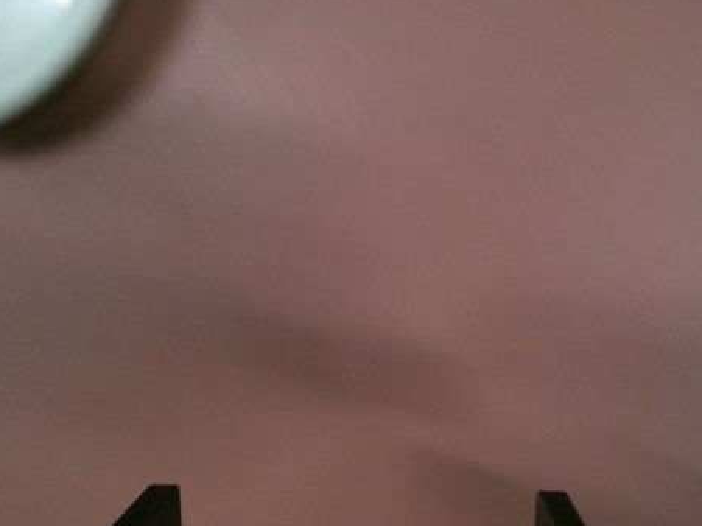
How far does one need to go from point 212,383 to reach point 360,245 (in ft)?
0.29

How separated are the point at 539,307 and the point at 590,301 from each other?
0.76 inches

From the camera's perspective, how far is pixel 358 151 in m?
0.23

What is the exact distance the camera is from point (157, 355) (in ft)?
0.86

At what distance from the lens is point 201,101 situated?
246 millimetres

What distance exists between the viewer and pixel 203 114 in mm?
246

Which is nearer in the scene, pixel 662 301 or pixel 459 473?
pixel 662 301

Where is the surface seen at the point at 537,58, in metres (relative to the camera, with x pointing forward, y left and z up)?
(0.218, -0.068, 0.074)

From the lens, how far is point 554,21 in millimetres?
216

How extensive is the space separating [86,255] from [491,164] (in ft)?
0.56

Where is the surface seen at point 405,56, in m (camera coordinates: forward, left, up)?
(0.228, -0.021, 0.077)

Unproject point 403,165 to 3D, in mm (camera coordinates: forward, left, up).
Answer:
(232, -21, 37)

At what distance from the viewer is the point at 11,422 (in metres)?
0.28

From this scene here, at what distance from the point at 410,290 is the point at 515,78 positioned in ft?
0.29

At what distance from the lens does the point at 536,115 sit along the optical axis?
8.68 inches

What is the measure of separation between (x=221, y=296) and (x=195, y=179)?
0.05 meters

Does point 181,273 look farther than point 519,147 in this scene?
Yes

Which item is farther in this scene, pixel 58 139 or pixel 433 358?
pixel 58 139

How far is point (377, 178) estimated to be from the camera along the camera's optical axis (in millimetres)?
235

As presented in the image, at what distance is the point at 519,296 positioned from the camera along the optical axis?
0.750 feet

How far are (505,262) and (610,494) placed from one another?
0.10m
